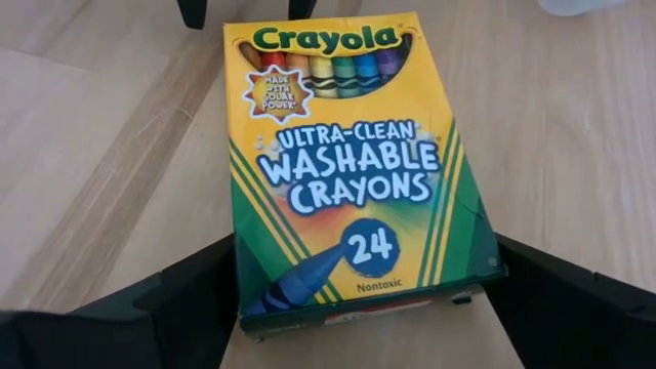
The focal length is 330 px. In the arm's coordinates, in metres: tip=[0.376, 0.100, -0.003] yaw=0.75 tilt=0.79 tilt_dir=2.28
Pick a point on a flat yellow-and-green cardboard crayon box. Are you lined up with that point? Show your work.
Flat yellow-and-green cardboard crayon box: pixel (353, 168)
Going straight down, the gripper lands at: (361, 242)
Error right in the picture ~ -0.004 m
Error up in the picture ~ 0.016 m
Picture right, in the arm's axes = (cos(yaw), sin(yaw)) = (cos(0.75), sin(0.75)) = (0.732, 0.682)
Picture up, in the arm's axes = (-sin(yaw), cos(yaw)) = (-0.682, 0.732)
Move = error right * picture right + error up * picture up = -0.004 * (0.732, 0.682) + 0.016 * (-0.682, 0.732) = (-0.014, 0.009) m
Goal = tip + move = (0.376, 0.100) + (-0.014, 0.009) = (0.362, 0.109) m
Length of the move = sqrt((-0.014)**2 + 0.009**2) = 0.017 m
Lined up (within 0.02 m)? 0.017 < 0.02, so yes
